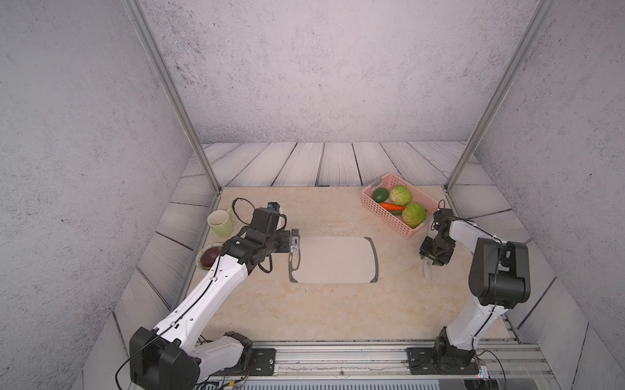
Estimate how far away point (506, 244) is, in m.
0.539
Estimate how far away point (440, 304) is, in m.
0.861
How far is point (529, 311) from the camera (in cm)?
80.7
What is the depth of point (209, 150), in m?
1.108
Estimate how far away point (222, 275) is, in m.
0.488
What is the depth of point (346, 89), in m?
0.909
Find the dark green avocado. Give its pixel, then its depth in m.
(380, 195), 1.150 m
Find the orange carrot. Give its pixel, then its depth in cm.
(390, 207), 111.6 cm
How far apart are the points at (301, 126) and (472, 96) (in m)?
0.665
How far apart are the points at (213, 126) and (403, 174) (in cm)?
89.6
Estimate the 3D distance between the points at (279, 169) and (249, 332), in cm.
70.7
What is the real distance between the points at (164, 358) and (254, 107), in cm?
85.0
